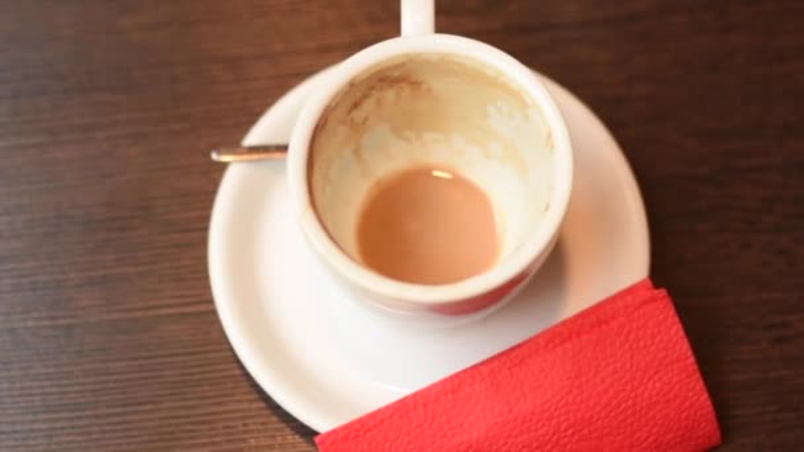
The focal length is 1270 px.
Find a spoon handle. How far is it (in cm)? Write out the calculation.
Pixel: (250, 153)
Endpoints: (209, 155), (286, 151)
Span in pixels = √((286 − 209)² + (155 − 151)²) = 77 px
Real span ≈ 2.6 cm
Distance = focal length × real span ÷ span in pixels = 1270 × 2.6 ÷ 77 = 42.9 cm
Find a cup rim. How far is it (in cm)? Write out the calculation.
Pixel: (464, 284)
Endpoints: (287, 163), (570, 181)
Span in pixels = √((570 − 287)² + (181 − 163)²) = 284 px
Real span ≈ 8.6 cm
Distance = focal length × real span ÷ span in pixels = 1270 × 8.6 ÷ 284 = 38.5 cm
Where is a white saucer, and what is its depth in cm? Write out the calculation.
Pixel: (376, 345)
Endpoints: (221, 313), (645, 234)
Span in pixels = √((645 − 221)² + (313 − 234)²) = 431 px
Real span ≈ 14.4 cm
Distance = focal length × real span ÷ span in pixels = 1270 × 14.4 ÷ 431 = 42.4 cm
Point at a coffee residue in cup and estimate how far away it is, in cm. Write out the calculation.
Pixel: (427, 227)
Endpoints: (359, 222), (497, 234)
Span in pixels = √((497 − 359)² + (234 − 222)²) = 139 px
Real span ≈ 5.0 cm
Distance = focal length × real span ÷ span in pixels = 1270 × 5.0 ÷ 139 = 45.7 cm
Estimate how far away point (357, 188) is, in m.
0.45
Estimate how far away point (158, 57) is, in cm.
47.8
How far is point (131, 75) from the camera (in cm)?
47.6
